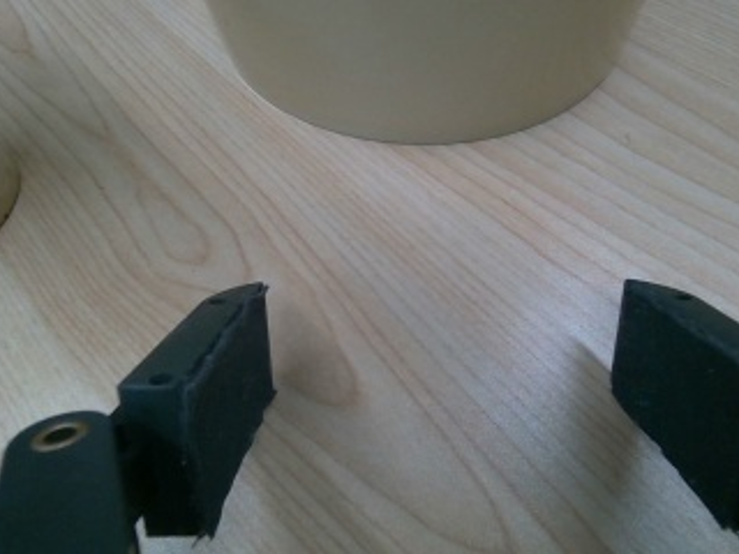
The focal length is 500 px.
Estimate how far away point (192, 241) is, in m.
0.12
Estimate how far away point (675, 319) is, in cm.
7.4
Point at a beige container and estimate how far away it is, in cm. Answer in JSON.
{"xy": [430, 72], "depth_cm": 11.8}
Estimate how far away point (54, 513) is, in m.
0.04
